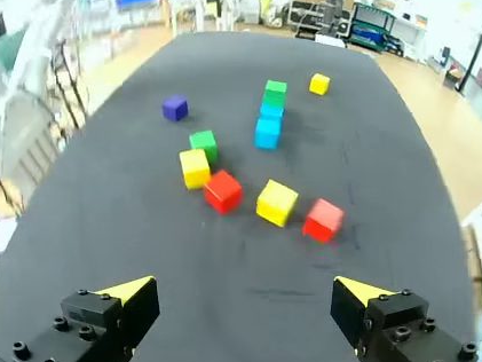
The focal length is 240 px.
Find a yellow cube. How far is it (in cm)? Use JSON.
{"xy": [277, 198], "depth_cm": 25.2}
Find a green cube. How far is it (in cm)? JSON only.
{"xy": [202, 140], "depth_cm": 29.6}
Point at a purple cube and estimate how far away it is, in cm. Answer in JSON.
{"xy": [175, 105], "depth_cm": 34.5}
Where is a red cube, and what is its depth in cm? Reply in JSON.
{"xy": [323, 221], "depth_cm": 23.9}
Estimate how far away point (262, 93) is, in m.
0.431
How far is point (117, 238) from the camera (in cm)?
24.1
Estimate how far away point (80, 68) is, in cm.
213.2
